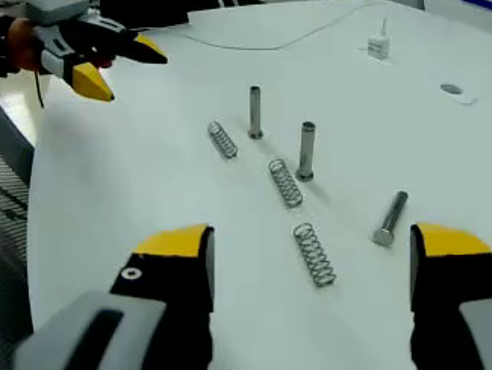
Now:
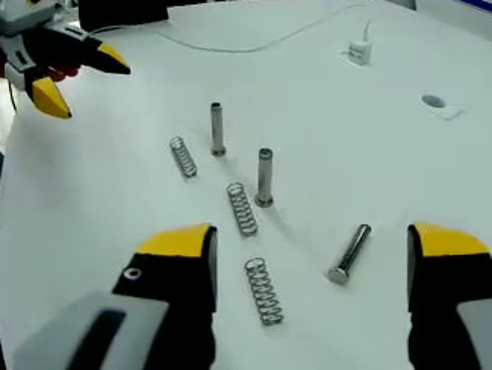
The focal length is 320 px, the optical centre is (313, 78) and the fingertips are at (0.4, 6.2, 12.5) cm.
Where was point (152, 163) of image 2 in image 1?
[188, 147]
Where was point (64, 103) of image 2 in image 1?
[106, 86]
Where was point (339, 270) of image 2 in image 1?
[385, 231]
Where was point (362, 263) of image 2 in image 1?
[401, 227]
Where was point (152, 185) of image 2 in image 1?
[190, 168]
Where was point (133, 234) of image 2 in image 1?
[168, 219]
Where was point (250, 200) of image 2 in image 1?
[292, 175]
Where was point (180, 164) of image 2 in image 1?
[220, 147]
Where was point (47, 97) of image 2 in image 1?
[89, 81]
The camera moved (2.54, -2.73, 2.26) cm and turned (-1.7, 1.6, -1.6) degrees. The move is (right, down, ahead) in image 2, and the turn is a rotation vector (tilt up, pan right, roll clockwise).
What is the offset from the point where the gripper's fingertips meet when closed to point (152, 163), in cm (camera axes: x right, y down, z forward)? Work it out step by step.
Same point in image 1: (188, 147)
Lens distortion: too large to triangulate
Estimated depth ≈ 29.0 cm
Right of the camera ≈ -16.5 cm
Down from the camera ≈ 8.7 cm
Offset = (right, down, depth) - fingertips = (-16.5, 8.7, 29.0) - (0.4, 6.2, 12.5) = (-16.9, 2.5, 16.5) cm
Between the fingers? no
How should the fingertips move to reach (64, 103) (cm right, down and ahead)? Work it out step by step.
Same point in image 1: (106, 86)
Lens distortion: too large to triangulate
Estimated depth ≈ 21.5 cm
Right of the camera ≈ -21.5 cm
Down from the camera ≈ 2.2 cm
Offset = (right, down, depth) - fingertips = (-21.5, 2.2, 21.5) - (0.4, 6.2, 12.5) = (-21.9, -4.0, 9.0) cm
Between the fingers? no
